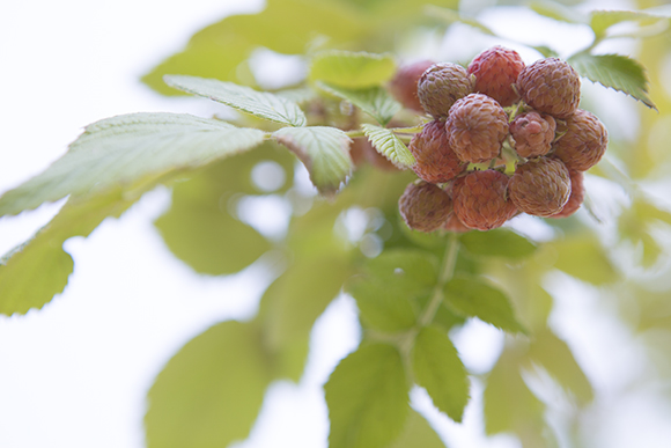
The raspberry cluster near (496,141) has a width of 4 cm.
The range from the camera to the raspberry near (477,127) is 13 cm.
